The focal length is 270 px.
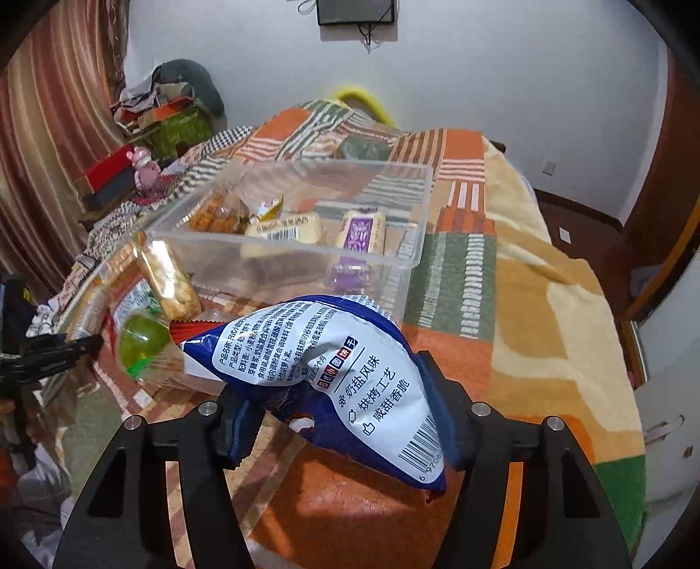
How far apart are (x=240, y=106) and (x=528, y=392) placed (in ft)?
6.37

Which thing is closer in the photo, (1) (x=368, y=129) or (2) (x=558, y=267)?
(2) (x=558, y=267)

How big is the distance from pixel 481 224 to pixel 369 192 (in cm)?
13.3

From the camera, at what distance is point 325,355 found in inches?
3.26

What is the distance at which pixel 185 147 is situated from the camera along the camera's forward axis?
1068 millimetres

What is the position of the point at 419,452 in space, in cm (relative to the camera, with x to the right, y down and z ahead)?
(2.5, 5.3, 7.4)

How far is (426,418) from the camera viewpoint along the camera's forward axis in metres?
0.08

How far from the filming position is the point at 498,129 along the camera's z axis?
1173mm

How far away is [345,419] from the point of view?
3.09 inches

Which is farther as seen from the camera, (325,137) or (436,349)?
(325,137)

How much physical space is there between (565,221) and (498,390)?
1782mm

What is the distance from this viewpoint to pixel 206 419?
0.07 m

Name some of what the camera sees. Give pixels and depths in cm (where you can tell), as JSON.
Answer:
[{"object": "clear plastic bin", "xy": [393, 258]}, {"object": "purple bar", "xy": [363, 231], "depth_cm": 25.1}, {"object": "cream pack", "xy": [284, 229], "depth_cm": 24.1}]

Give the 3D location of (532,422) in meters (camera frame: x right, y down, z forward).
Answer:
(0.125, 0.086, 0.130)

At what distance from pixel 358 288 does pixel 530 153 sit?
1.75 metres

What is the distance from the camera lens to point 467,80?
1.01 meters

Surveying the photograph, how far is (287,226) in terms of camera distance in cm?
24.4
